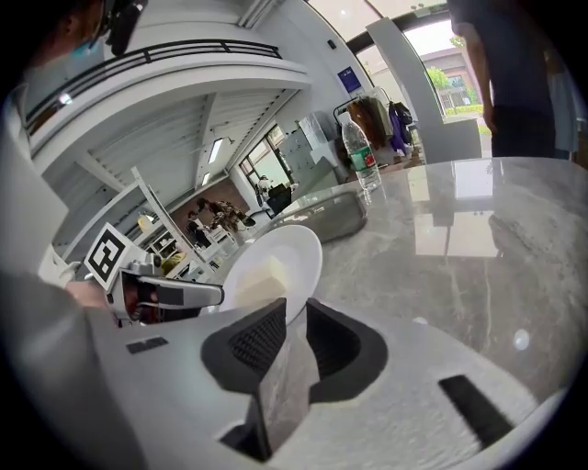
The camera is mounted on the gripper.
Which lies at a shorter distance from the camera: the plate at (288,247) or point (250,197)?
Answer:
The plate at (288,247).
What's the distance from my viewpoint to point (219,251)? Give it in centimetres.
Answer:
195.1 centimetres.
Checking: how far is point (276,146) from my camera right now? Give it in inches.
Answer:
160.4 inches.
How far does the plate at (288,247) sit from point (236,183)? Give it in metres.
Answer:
5.664 metres.
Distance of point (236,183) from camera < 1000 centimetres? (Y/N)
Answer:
Y.
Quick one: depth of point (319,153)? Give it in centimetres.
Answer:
264.6 centimetres.
